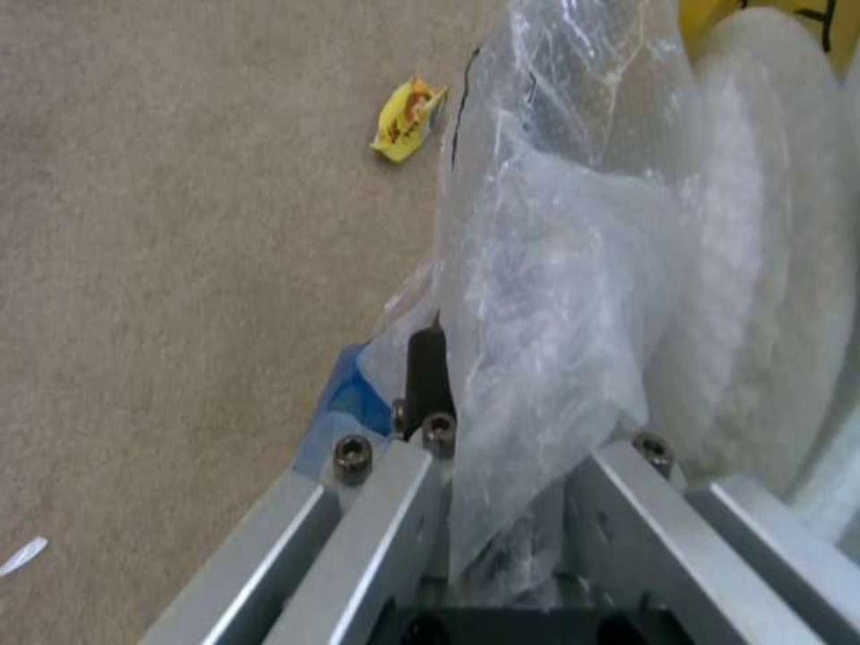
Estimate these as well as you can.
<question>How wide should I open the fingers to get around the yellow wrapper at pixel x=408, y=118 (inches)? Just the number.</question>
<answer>2.1</answer>
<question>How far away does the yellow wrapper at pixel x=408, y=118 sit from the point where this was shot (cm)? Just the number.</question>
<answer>47.0</answer>
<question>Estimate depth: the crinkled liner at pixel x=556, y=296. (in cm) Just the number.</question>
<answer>9.6</answer>
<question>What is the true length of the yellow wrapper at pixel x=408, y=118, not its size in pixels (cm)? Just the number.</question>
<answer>8.9</answer>
